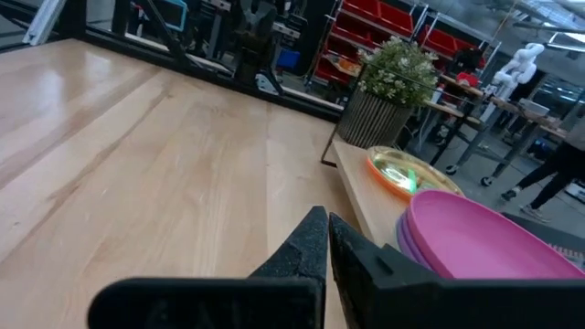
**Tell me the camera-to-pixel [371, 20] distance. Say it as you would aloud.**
One hundred thirty-five inches

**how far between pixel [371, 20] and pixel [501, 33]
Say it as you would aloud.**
Seventy-seven inches

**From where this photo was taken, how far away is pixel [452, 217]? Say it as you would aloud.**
Twelve inches

